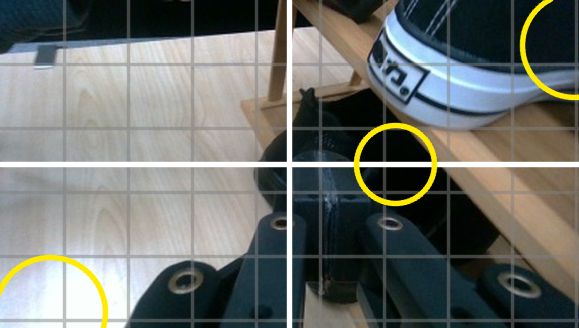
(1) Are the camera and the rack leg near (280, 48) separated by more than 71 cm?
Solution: no
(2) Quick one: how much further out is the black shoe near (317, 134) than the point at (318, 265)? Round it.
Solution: 15 cm
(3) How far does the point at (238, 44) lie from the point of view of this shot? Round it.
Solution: 49 cm
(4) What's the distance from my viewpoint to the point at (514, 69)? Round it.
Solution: 11 cm
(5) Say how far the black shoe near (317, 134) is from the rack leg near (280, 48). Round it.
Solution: 15 cm
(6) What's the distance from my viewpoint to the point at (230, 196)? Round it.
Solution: 32 cm
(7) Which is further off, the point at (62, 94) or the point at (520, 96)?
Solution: the point at (62, 94)
